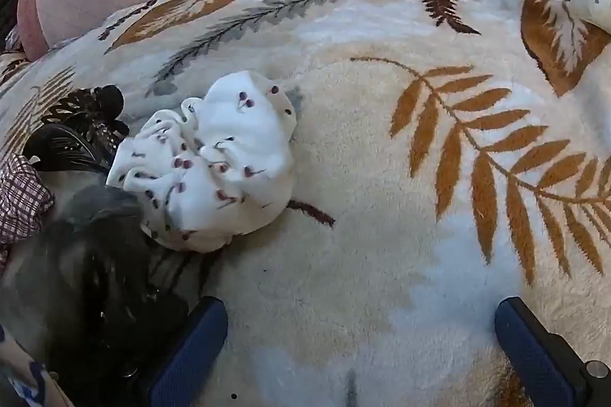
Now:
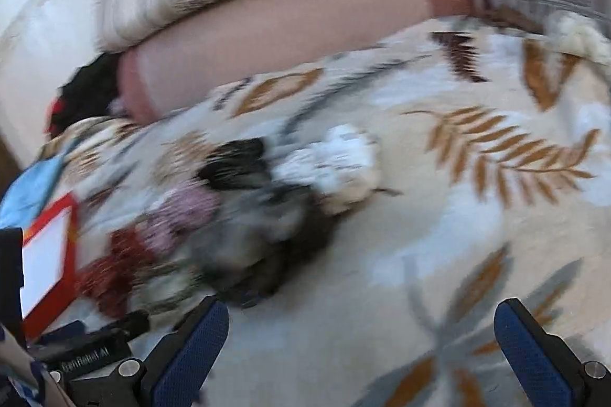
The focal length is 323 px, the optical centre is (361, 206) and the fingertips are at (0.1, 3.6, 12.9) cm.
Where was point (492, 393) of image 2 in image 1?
out of view
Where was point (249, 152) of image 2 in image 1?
[90, 113]
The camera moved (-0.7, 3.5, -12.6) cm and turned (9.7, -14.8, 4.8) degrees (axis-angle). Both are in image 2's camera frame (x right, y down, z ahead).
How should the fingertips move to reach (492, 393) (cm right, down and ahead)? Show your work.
Match in image 1: out of view, so can't triangulate
Estimated depth ≈ 12.9 cm
Right of the camera ≈ 6.4 cm
Down from the camera ≈ 9.1 cm
Offset = (right, down, depth) - fingertips = (6.4, 9.1, 12.9) - (0.1, 3.6, 12.9) = (6.3, 5.5, 0.0) cm
Is that point where the fingertips would close? no
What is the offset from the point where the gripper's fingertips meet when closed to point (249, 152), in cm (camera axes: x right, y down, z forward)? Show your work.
Match in image 1: (90, 113)
Lens distortion: too large to triangulate
Estimated depth ≈ 29.2 cm
Right of the camera ≈ -10.7 cm
Down from the camera ≈ -5.2 cm
Offset = (right, down, depth) - fingertips = (-10.7, -5.2, 29.2) - (0.1, 3.6, 12.9) = (-10.8, -8.8, 16.3) cm
Is that point where the fingertips would close? no
